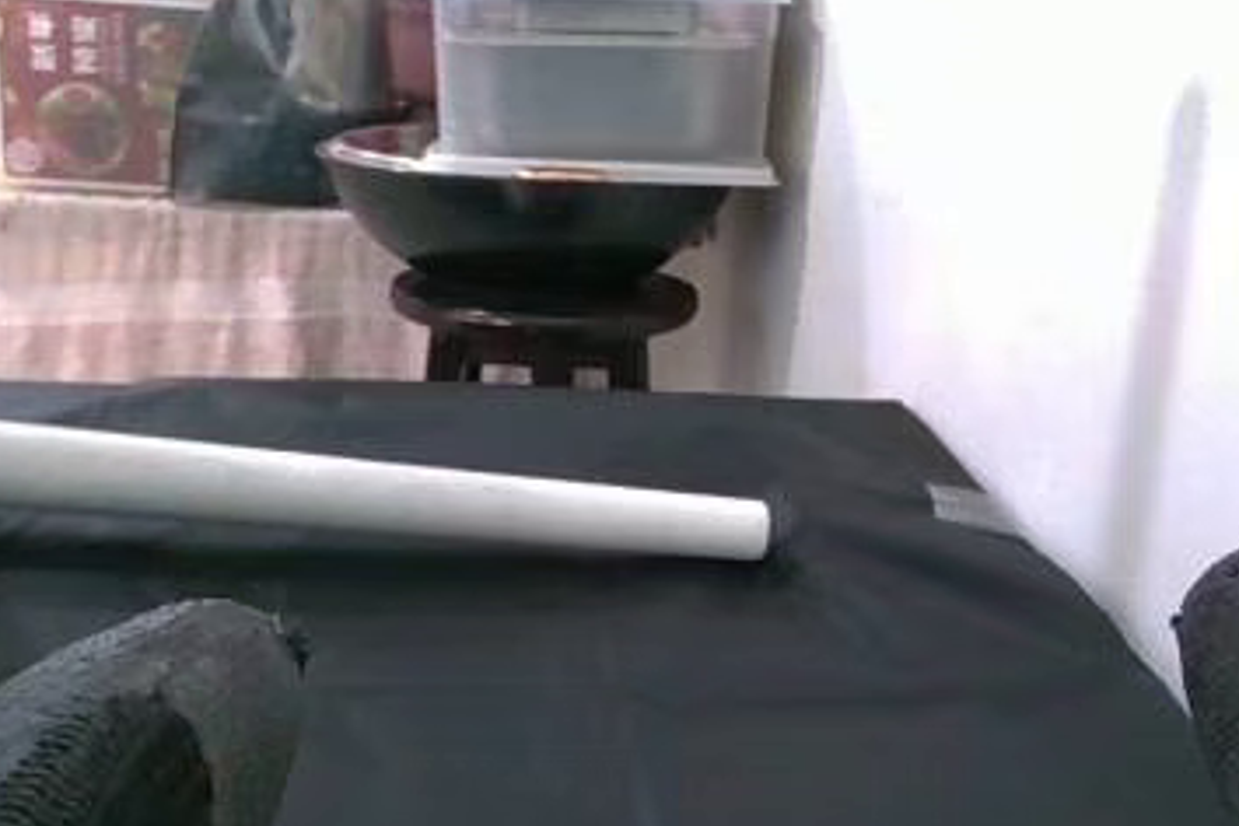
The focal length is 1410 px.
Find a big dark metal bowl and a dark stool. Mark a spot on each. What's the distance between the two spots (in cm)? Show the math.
Big dark metal bowl: at (565, 229), depth: about 108.0 cm
Dark stool: at (558, 334), depth: about 115.2 cm
Offset in the image plane: about 7.4 cm
Depth offset = 115.2 - 108.0 = 7.2 cm
Total distance = sqrt(offset in the image plane^2 + depth offset^2) = sqrt(7.4^2 + 7.2^2) = 10.3 cm
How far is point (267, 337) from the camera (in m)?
1.447
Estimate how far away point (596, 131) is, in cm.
103.8
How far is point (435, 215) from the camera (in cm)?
109.1
